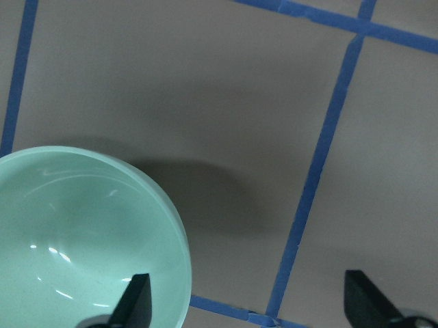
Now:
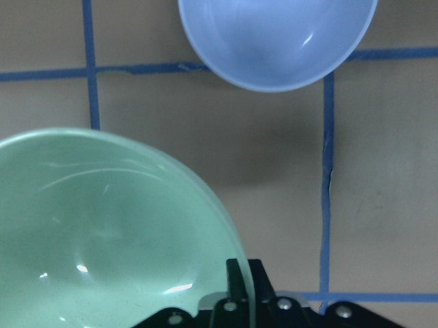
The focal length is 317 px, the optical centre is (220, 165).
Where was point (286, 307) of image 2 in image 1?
on the gripper
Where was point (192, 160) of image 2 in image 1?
out of view
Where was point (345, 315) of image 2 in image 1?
on the gripper
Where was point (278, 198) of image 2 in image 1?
out of view
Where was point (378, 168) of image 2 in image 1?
out of view
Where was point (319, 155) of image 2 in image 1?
out of view
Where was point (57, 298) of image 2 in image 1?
out of view
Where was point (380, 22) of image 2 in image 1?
out of view
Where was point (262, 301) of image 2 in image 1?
on the gripper
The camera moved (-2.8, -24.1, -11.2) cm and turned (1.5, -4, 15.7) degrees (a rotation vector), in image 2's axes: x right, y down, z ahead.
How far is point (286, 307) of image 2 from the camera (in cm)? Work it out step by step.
Match in image 1: it moves with the camera, so can't triangulate
Estimated depth ~ 11.2 cm
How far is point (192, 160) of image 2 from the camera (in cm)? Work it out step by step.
Match in image 1: out of view, so can't triangulate
Estimated depth ~ 32.8 cm
